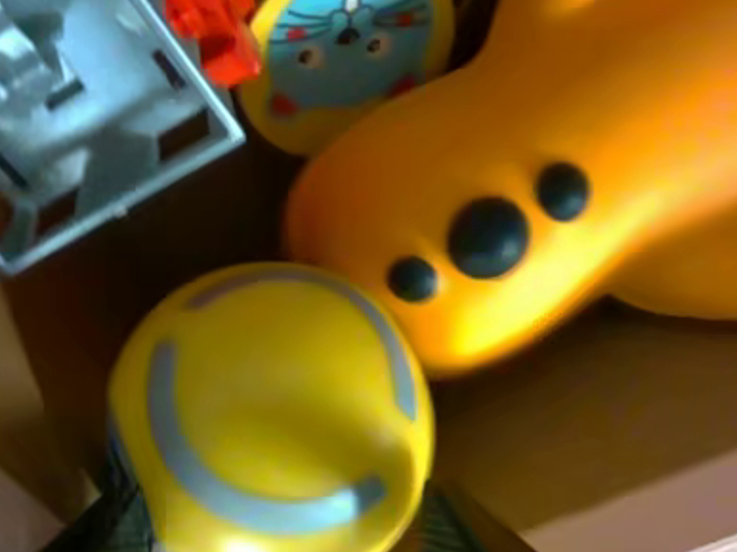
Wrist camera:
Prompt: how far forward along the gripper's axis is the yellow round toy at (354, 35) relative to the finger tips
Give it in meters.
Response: around 0.058 m

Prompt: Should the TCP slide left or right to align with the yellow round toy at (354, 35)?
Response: right

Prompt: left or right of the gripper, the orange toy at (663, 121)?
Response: right

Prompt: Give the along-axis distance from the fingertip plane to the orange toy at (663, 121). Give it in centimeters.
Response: around 3.4 cm

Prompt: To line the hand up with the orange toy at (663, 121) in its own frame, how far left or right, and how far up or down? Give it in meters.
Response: right by 0.063 m and up by 0.053 m

